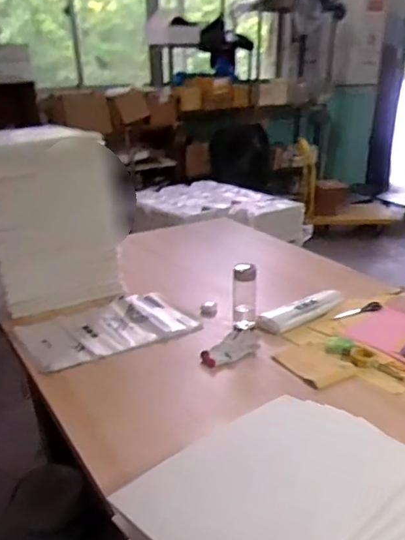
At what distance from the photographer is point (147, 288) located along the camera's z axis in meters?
1.918

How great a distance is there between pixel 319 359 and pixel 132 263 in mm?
806

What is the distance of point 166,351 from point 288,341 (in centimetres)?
33.1

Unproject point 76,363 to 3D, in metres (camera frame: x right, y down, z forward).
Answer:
(-0.321, 0.245, 1.297)

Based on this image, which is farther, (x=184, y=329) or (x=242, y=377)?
(x=184, y=329)

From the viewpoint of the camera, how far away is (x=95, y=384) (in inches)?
46.59

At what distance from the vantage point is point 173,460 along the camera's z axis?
703 millimetres

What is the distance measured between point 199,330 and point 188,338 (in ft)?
0.178

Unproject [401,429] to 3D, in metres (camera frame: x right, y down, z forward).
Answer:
(0.449, 0.360, 1.089)

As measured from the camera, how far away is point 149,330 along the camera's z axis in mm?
1466

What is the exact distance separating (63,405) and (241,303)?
598 mm

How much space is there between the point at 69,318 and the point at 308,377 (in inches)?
28.55

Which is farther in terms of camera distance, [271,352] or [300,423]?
[271,352]

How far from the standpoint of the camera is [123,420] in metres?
1.091

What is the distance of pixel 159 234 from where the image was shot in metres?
1.930

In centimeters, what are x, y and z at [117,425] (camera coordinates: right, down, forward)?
(-18.7, 34.2, 107.7)

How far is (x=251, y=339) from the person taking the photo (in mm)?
1393

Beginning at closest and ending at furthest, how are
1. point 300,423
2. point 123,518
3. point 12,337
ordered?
1. point 123,518
2. point 300,423
3. point 12,337

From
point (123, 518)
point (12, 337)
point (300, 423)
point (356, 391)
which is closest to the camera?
point (123, 518)

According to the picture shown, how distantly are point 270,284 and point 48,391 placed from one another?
145.5 centimetres

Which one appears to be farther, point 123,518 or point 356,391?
point 356,391

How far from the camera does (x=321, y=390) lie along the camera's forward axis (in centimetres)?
117.8

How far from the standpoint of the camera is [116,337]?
56.62 inches
